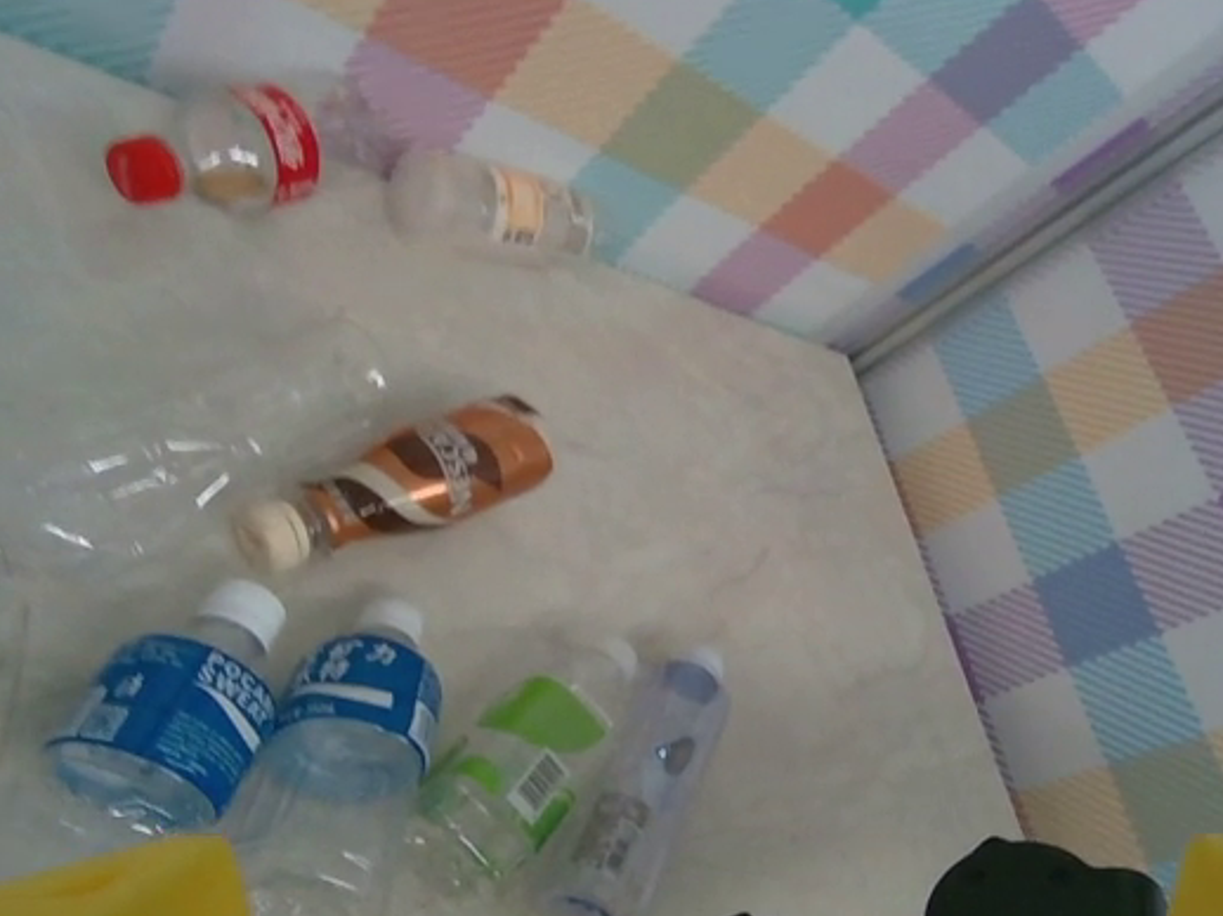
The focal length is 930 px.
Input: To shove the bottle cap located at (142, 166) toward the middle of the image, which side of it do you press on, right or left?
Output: Left.
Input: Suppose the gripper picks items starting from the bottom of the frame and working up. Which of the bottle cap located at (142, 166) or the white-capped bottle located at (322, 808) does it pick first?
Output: The white-capped bottle.
